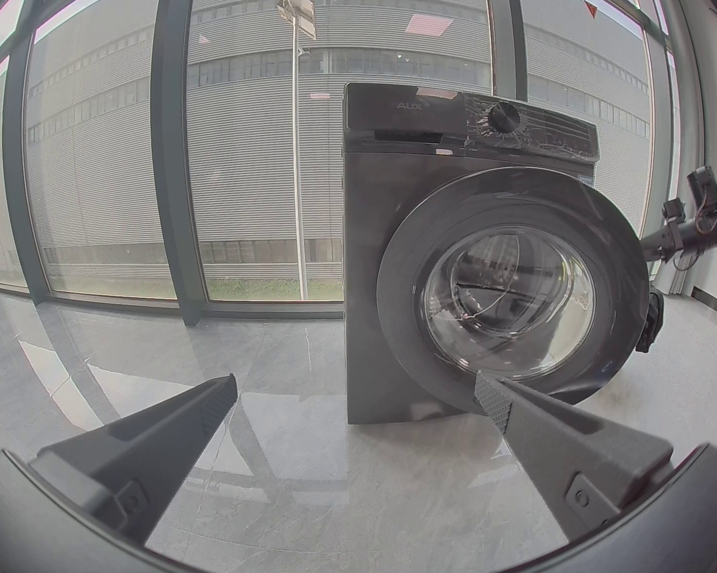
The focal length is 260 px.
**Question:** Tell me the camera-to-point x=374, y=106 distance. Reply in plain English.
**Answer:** In this image, the depth of point x=374, y=106 is roughly 0.351 m.

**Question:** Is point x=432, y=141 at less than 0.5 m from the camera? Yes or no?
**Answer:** Yes.

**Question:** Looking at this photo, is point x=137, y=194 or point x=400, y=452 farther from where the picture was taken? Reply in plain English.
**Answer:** Of point x=137, y=194 and point x=400, y=452, the camera is farther from point x=137, y=194.

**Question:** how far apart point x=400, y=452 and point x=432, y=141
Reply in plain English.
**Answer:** The direct distance between point x=400, y=452 and point x=432, y=141 works out to 0.740 m.

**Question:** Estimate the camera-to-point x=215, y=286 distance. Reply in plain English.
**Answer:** The z-distance from the camera to point x=215, y=286 is 1.197 m.

